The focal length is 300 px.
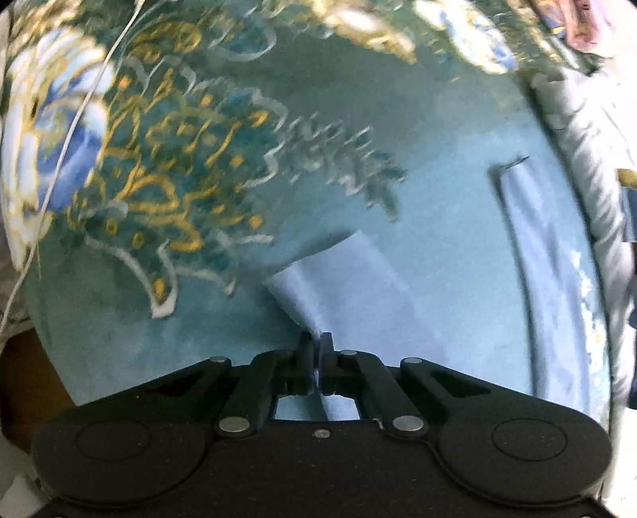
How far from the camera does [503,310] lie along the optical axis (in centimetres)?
24.6

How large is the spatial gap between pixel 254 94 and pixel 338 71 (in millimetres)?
80

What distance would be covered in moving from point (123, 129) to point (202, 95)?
0.061 metres

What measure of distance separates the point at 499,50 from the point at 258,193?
1.481 feet

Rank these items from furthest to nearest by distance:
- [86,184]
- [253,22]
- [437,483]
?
[253,22]
[86,184]
[437,483]

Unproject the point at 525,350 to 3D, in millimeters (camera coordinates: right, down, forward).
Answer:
(215, 90, 256)

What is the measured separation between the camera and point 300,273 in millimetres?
179

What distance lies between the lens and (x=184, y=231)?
16.5 cm

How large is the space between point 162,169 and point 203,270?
0.072 meters

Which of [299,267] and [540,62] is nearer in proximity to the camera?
[299,267]

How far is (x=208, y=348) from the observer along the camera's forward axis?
0.164 metres

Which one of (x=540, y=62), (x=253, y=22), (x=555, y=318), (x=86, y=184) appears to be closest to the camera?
(x=86, y=184)

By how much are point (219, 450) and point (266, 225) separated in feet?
0.486

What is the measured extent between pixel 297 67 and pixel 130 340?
0.236m

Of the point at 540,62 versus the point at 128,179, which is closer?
the point at 128,179

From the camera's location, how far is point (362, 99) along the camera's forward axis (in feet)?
0.718

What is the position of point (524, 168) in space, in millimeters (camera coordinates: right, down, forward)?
(241, -118, 284)

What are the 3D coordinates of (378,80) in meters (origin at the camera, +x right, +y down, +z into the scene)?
(0.049, -0.168, 0.228)

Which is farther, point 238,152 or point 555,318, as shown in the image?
point 555,318

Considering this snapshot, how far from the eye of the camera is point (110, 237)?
148 millimetres

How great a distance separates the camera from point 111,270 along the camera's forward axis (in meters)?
0.147

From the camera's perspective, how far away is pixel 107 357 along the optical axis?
14.3 cm

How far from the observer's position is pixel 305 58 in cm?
20.7
